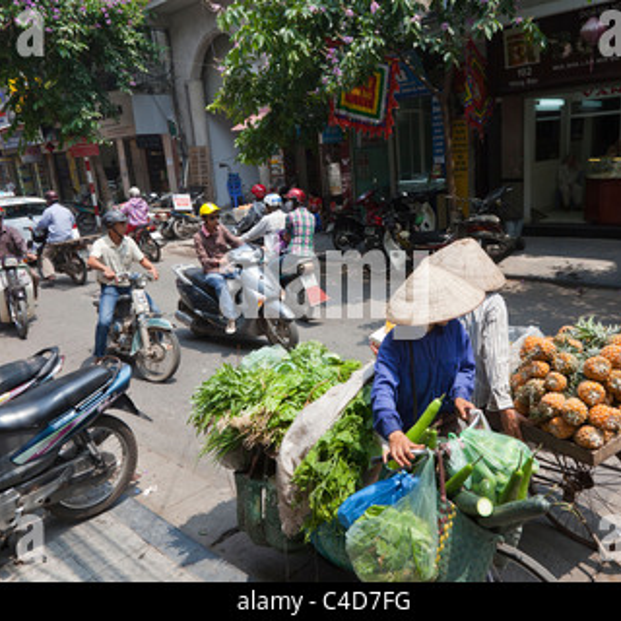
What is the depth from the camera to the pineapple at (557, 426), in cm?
267.8
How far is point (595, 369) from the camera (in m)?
2.781
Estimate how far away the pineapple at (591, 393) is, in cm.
269.9
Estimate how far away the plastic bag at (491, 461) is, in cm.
214.5
